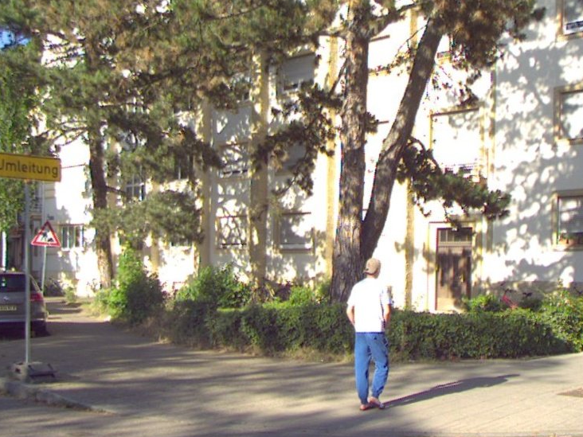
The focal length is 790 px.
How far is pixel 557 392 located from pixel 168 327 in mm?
8324

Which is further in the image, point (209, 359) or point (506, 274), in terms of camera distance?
point (506, 274)

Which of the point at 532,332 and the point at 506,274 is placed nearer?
the point at 532,332

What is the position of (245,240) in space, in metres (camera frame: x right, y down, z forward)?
(-2.03, 0.95, 34.58)

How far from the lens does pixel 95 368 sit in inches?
436

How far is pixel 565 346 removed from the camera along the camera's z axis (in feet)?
50.8

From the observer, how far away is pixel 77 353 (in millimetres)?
12695

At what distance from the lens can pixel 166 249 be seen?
3781 centimetres

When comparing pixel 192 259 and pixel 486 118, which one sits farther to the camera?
pixel 192 259

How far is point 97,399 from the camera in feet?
29.8

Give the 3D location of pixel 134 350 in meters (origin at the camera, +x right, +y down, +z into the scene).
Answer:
(-2.67, 2.16, 13.15)

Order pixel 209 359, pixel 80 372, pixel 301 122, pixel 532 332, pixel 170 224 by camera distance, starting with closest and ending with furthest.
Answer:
pixel 80 372 < pixel 209 359 < pixel 532 332 < pixel 301 122 < pixel 170 224

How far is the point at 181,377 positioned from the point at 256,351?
3.22 m

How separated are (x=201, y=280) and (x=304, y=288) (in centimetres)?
500

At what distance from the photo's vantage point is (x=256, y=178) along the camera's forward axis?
3340 cm

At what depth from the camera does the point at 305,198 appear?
106 feet

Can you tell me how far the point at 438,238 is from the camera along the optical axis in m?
28.2

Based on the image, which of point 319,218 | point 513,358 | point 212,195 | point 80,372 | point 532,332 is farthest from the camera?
point 212,195

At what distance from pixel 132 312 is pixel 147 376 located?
848 centimetres

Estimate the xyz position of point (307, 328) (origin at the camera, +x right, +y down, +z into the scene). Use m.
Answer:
(0.27, 1.86, 13.79)

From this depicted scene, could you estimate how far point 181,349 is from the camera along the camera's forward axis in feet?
45.2

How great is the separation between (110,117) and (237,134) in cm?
1011

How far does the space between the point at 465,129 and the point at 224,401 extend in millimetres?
20297
